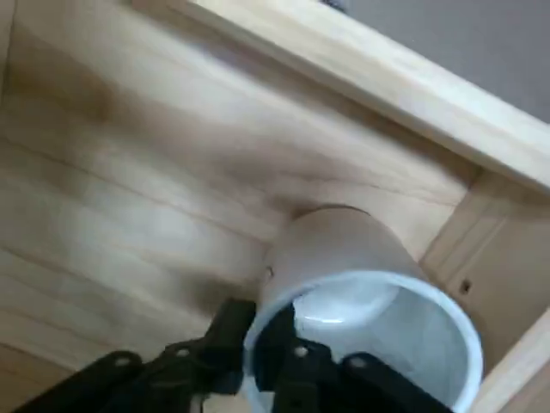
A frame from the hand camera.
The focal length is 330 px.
<question>What distance is the surface at (271, 95) from the camera at, in cm? Number only.</question>
<answer>18.2</answer>
<question>I want to know how far the surface at (178, 134) is from the camera. (in cm) Number only.</question>
<answer>19.3</answer>
<question>Estimate how far from the lens the surface at (161, 30) is. (in cm) Number only.</question>
<answer>17.5</answer>
<question>Next, the distance between the surface at (502, 246) and the surface at (161, 30). (in cm) Number only.</question>
<answer>20.1</answer>
<question>What depth would a depth sensor at the camera report for the surface at (39, 290), in cm? Number only.</question>
<answer>23.7</answer>
<question>Relative to the camera, is the surface at (113, 141) nearer than the surface at (537, 196)? Reply YES or NO.</question>
<answer>NO.</answer>
